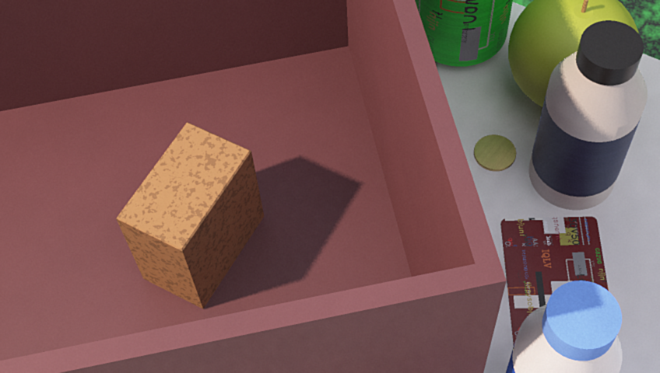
Q: Tell me how far into the scene the spot at (170, 172) sits, measured from the camera. Report lengths in centimetres. Round it.
A: The spot at (170, 172) sits 52 cm from the camera.
Q: How far away does the bottle @ (589, 117) sit from the point where this was shot, in centimetres? Round it.
A: The bottle @ (589, 117) sits 51 cm from the camera.
Q: Of the box @ (193, 214) and the coin @ (494, 152), which is a longer way from the camera?
A: Of the box @ (193, 214) and the coin @ (494, 152), the more distant from the viewpoint is the coin.
Q: In this picture, how far from the camera is the spot at (103, 92), in centimetres? Round it.
A: Judging by eye, the spot at (103, 92) is 63 cm from the camera.
Q: How far back from the lens is the spot at (131, 169), in centimetres? Round it.
A: From where the picture was taken, the spot at (131, 169) is about 60 cm away.
Q: Tell me the distance between the camera and the spot at (4, 114). Report lengths in centimetres. Round it.
A: The camera sees the spot at (4, 114) at a depth of 63 cm.
Q: Say the depth of the spot at (277, 206). Report lengths in centimetres. Round it.
A: Seen from the camera, the spot at (277, 206) lies at a depth of 58 cm.
